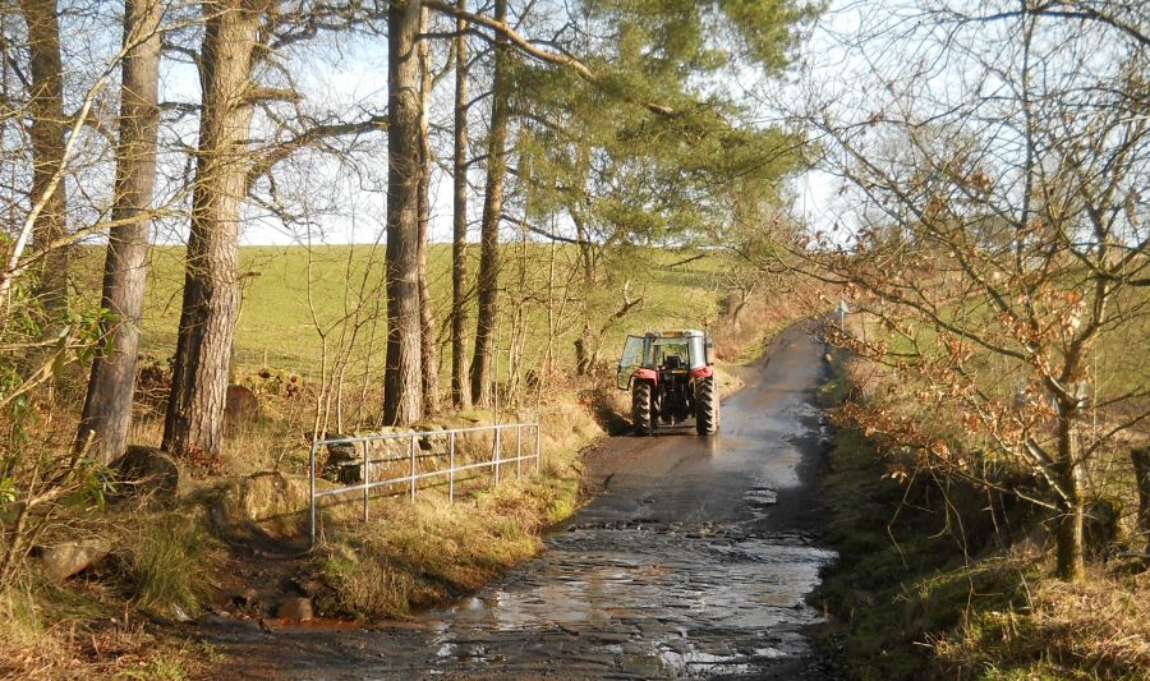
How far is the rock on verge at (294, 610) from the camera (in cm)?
850.0
